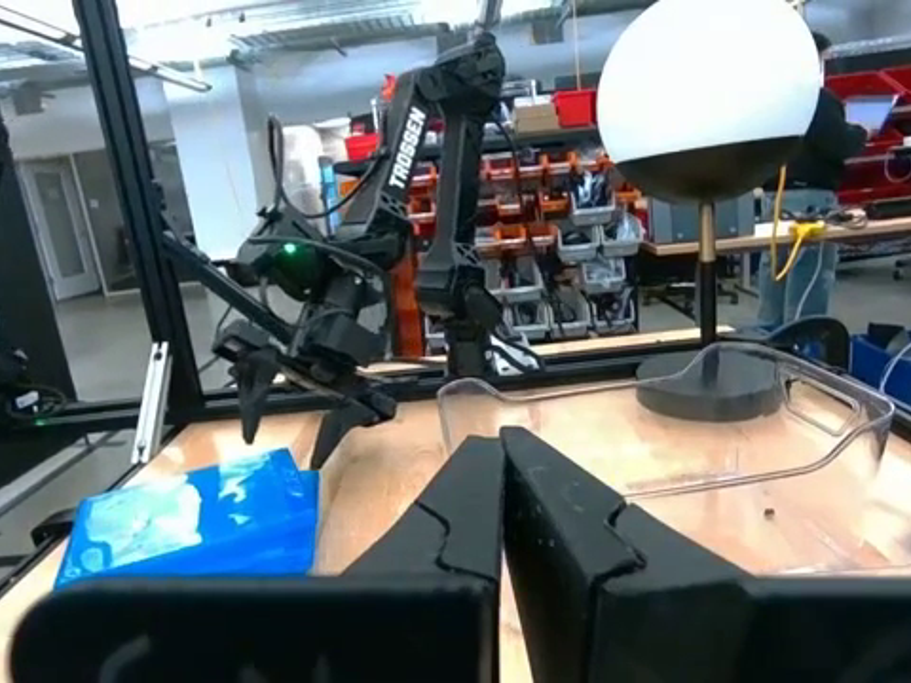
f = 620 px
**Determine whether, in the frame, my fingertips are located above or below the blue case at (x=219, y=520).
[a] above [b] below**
[a] above

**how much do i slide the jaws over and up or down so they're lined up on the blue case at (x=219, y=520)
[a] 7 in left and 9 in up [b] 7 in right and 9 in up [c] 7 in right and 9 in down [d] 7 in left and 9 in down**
[d] 7 in left and 9 in down

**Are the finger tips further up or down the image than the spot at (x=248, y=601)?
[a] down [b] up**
[b] up

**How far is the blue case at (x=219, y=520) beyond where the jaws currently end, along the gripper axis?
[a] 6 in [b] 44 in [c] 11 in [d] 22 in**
[c] 11 in

